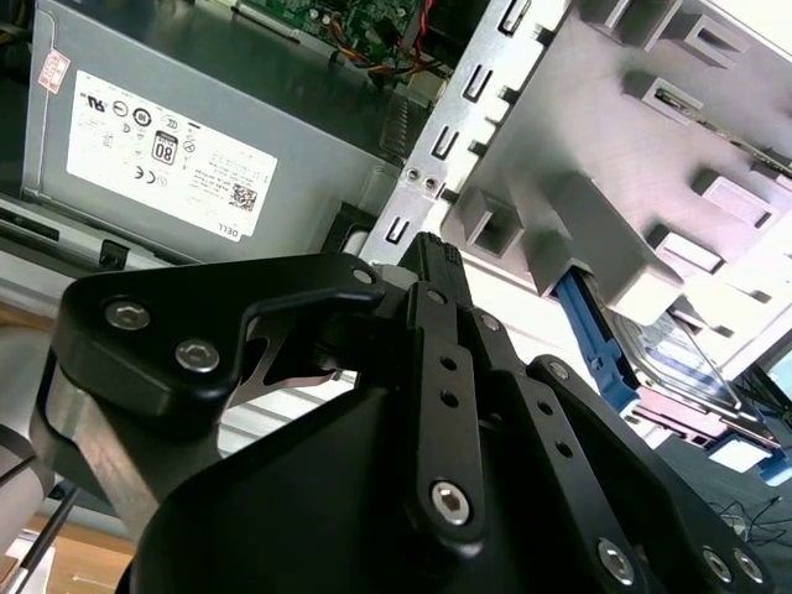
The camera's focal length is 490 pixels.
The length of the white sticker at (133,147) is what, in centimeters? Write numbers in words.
Eight centimetres
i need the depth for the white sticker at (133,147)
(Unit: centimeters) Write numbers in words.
Nineteen centimetres
